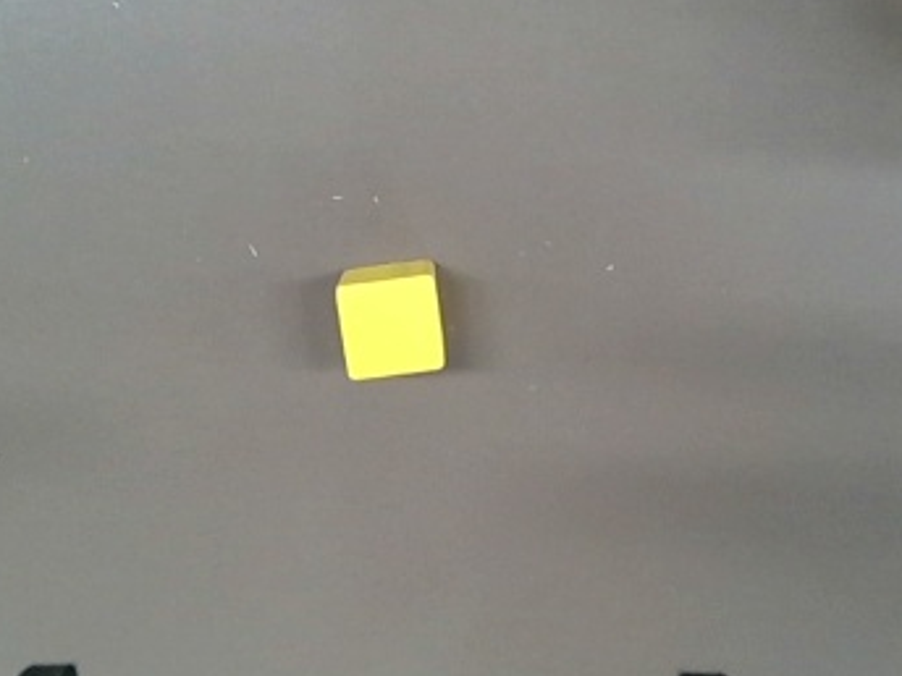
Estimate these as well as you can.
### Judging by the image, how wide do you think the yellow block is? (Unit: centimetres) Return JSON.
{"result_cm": 4.8}

